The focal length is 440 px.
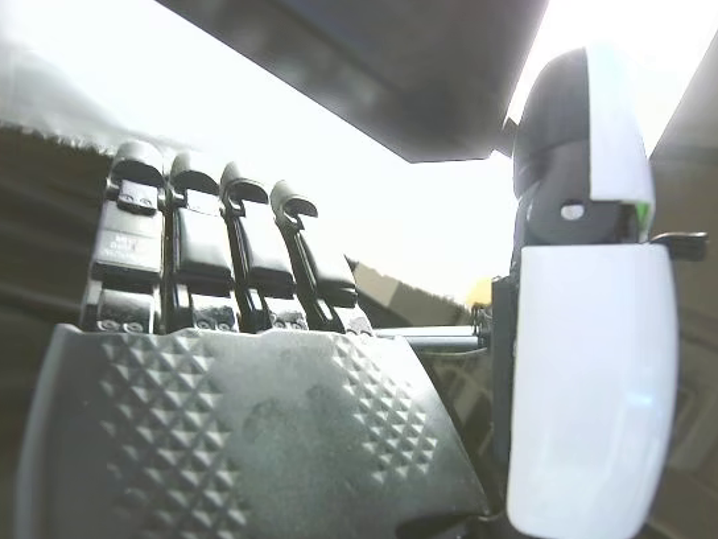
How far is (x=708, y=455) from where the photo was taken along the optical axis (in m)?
1.408

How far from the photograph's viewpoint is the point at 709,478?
138.2cm

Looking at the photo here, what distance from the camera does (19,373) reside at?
0.511 metres

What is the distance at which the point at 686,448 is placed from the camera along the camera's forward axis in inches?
56.94

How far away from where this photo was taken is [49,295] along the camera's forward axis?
1.888 feet

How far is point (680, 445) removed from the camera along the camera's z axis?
57.41 inches

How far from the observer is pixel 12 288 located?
1.815ft
